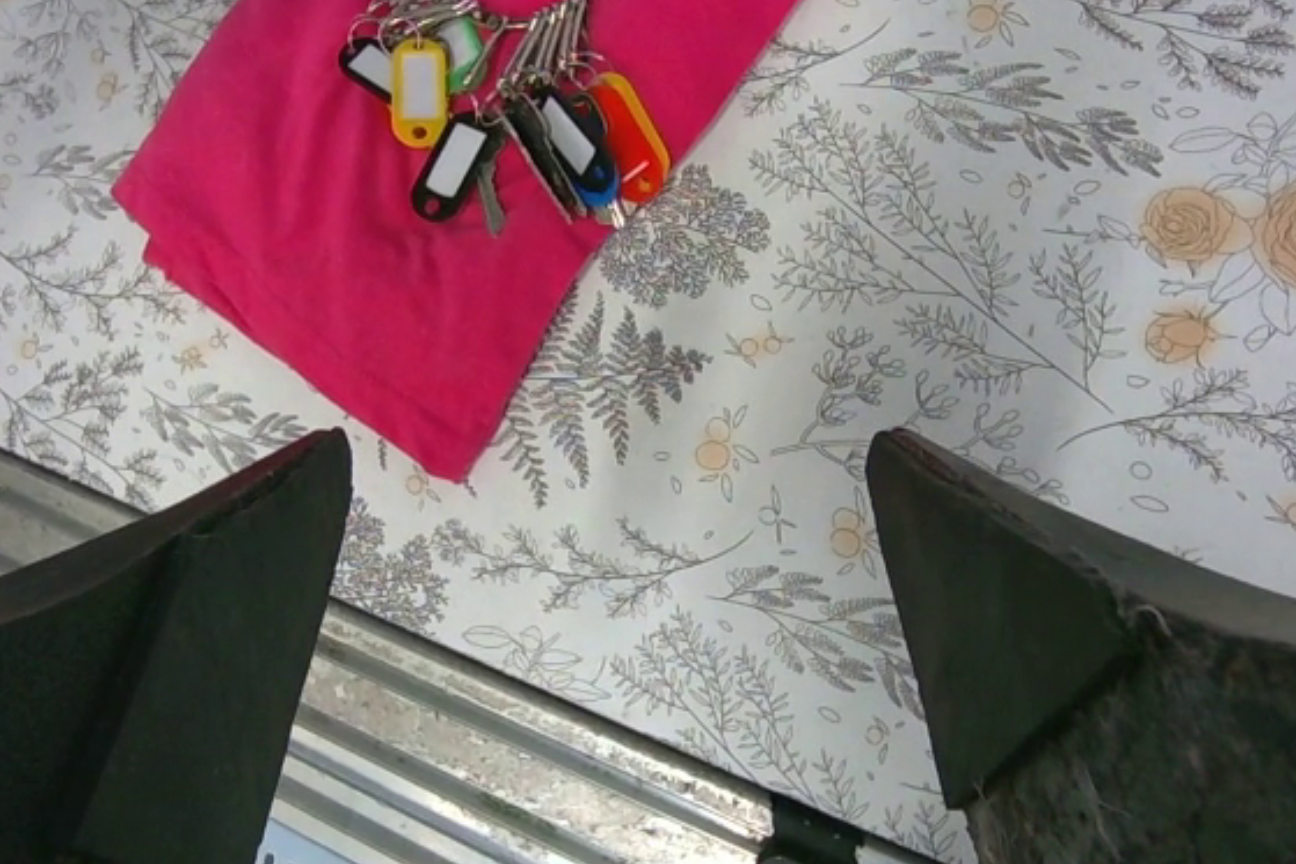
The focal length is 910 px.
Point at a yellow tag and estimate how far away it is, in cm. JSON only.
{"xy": [418, 61], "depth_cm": 36.9}
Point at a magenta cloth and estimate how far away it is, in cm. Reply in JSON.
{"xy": [270, 181], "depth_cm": 38.5}
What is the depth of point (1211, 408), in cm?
30.4
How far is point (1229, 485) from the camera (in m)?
0.30
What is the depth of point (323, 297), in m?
0.37
